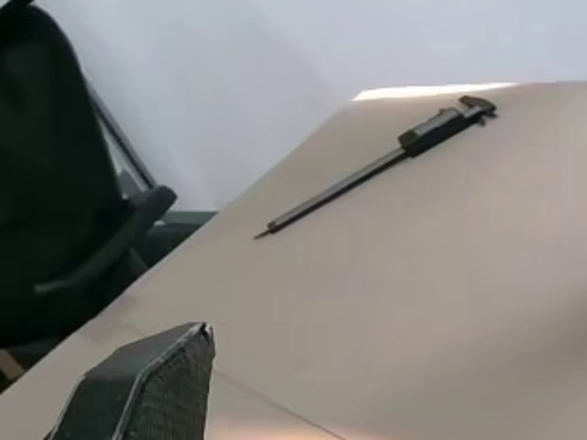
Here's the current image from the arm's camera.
**Question:** Say the depth of the spot at pixel [331, 418].
1. 61.5 centimetres 2. 41.5 centimetres
**Answer:** 2.

**Question:** Quick one: depth of the spot at pixel [258, 248]?
1. 64.7 centimetres 2. 38.3 centimetres
**Answer:** 1.

**Question:** Is the spot at pixel [262, 422] out past 100 centimetres from the camera?
1. Yes 2. No
**Answer:** 2.

**Question:** Estimate the distance between the camera and the spot at pixel [483, 118].
1. 91.0 centimetres 2. 44.3 centimetres 3. 63.5 centimetres
**Answer:** 3.

**Question:** How far off is the spot at pixel [326, 437] from whoever took this picture?
1. 20.5 centimetres 2. 40.4 centimetres 3. 79.5 centimetres
**Answer:** 2.

**Question:** Which is closest to the camera between the spot at pixel [146, 369] and the spot at pixel [313, 433]?
1. the spot at pixel [146, 369] 2. the spot at pixel [313, 433]
**Answer:** 1.

